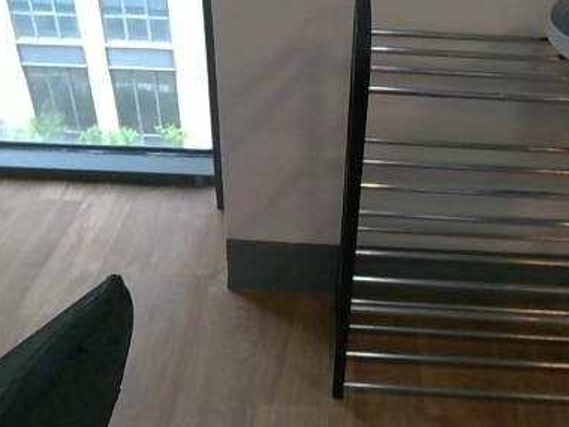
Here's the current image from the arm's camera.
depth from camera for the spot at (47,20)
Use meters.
1.280 m

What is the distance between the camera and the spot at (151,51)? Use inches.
51.0 in

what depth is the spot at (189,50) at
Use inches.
50.4 in

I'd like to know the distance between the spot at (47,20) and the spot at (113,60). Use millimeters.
158 mm

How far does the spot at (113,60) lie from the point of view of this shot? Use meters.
1.318 m

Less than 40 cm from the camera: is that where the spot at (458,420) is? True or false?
false

